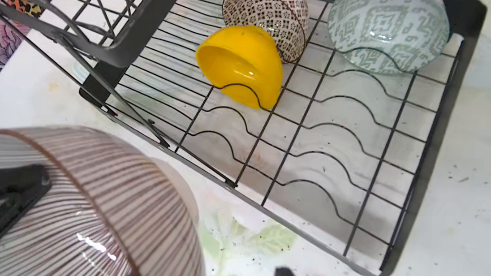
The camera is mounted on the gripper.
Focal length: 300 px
Q: If you stood in front of the camera facing into its lens, which hand would be on the side of the pale green patterned bowl at (386, 15): right or left?
A: Left
Q: Which image direction, right or left, takes a centred tool toward the pale green patterned bowl at (386, 15)?
A: Right
